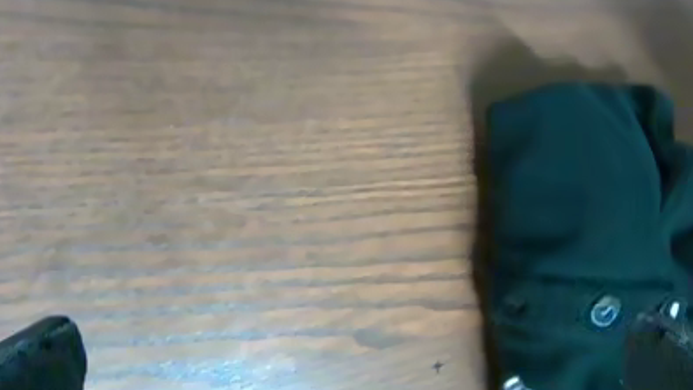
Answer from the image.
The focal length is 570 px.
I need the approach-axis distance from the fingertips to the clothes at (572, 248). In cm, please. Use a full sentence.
Looking down the gripper's axis, the fingertips are behind the clothes at (572, 248) by 18.1 centimetres.
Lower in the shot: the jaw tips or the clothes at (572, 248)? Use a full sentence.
In the shot, the jaw tips appear lower than the clothes at (572, 248).
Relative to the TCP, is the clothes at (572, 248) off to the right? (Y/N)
Y
